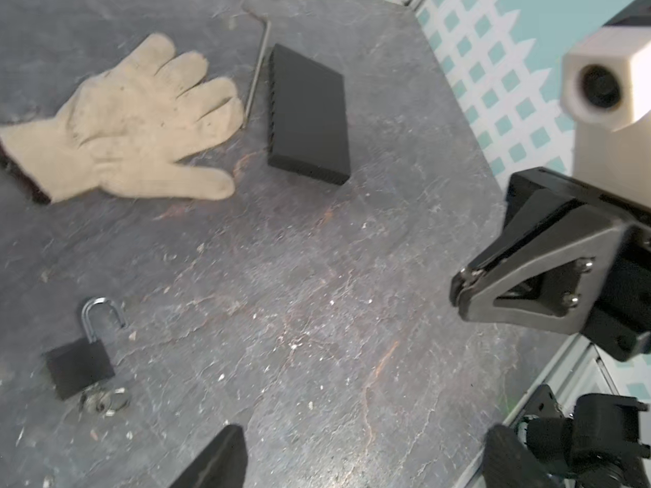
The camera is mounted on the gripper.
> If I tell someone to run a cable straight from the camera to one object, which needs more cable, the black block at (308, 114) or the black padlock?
the black block
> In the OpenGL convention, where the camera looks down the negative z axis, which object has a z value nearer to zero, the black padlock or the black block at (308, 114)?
the black padlock
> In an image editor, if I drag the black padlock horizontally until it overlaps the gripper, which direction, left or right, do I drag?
right
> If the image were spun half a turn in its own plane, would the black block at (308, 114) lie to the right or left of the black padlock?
left
